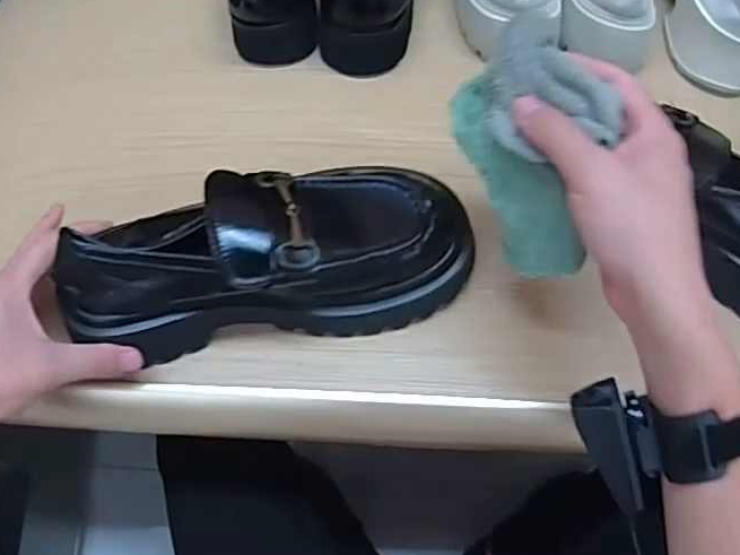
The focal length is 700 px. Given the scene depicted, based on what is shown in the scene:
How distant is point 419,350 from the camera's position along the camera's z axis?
1.487 ft

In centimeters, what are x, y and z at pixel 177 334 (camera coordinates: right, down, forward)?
(-12.2, 3.5, 43.2)

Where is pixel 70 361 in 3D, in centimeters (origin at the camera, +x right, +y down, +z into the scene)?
(-17.8, 4.6, 38.7)

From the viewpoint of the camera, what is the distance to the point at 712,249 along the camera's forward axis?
441 mm

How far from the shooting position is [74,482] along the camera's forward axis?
108.2 cm

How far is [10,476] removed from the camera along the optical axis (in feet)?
1.308

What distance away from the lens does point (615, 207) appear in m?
0.310

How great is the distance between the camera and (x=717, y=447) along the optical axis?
0.300 metres

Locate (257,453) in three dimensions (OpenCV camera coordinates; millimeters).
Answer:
(-125, 196, 755)

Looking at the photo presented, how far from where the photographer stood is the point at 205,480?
68.4 centimetres

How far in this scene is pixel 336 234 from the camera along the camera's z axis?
0.405 metres

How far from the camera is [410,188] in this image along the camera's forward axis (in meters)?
0.432
